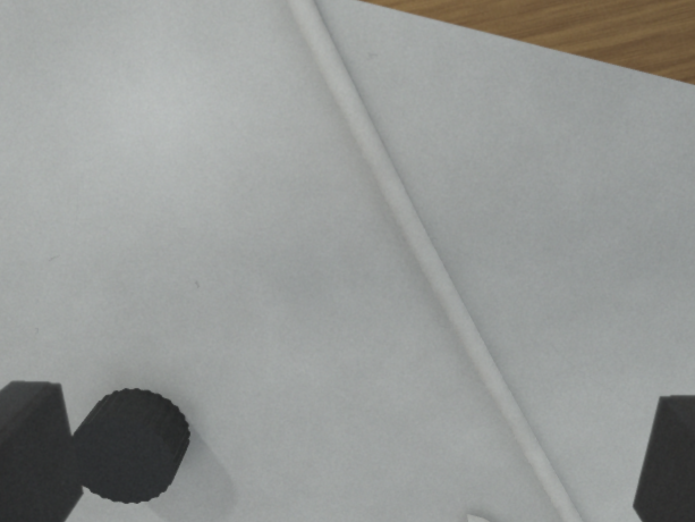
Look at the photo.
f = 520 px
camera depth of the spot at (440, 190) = 145 mm
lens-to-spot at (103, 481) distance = 165 mm
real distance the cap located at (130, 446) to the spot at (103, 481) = 18 mm
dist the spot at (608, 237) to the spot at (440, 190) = 51 mm
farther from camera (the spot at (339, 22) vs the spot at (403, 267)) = the spot at (403, 267)
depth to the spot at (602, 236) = 148 mm
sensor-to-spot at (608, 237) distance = 148 mm
